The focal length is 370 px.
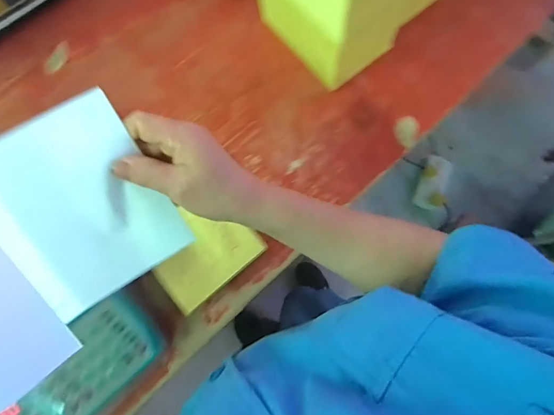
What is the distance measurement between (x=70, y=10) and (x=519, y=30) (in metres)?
0.709

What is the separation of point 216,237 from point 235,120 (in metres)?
0.176

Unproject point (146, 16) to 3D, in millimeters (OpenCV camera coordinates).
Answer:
(-199, -293, 539)

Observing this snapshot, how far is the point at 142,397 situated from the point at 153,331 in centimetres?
8.7

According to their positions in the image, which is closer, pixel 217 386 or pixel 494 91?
pixel 217 386

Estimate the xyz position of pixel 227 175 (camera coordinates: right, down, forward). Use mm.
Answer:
(-41, -28, 303)

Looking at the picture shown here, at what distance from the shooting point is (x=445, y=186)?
138.2 centimetres

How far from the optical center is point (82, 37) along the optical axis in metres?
0.536

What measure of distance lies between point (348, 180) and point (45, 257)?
0.355m

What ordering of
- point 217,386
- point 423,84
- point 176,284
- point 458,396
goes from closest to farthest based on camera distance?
point 458,396
point 217,386
point 176,284
point 423,84

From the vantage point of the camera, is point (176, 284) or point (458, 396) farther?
point (176, 284)

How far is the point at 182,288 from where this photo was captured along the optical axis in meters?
0.440

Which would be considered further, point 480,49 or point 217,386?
point 480,49

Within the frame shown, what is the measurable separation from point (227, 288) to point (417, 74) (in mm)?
397

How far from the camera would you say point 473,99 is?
1.375 m

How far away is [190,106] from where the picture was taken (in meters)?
0.522

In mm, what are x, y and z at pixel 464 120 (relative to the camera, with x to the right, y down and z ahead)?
(698, -332, 1394)

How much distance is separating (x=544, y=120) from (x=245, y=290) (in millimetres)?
1512

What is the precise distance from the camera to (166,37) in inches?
21.13

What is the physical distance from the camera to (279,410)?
0.267 meters

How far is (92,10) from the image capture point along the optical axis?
0.544 m

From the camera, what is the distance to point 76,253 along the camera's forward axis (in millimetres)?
316

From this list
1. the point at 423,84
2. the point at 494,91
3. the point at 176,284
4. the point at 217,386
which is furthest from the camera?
the point at 494,91
